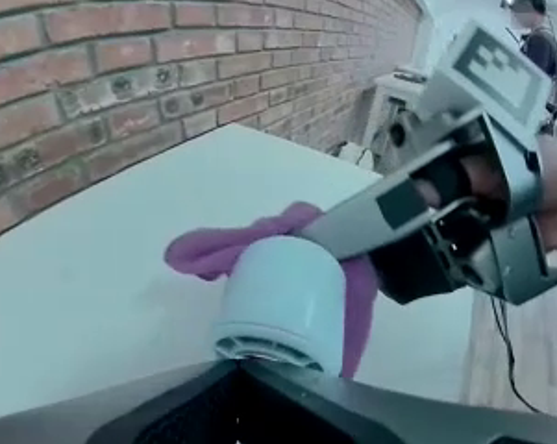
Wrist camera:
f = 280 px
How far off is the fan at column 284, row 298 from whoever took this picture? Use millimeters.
120
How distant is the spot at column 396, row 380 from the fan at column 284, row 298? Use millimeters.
232
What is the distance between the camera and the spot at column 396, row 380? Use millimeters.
266
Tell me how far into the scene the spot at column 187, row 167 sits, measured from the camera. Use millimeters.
516
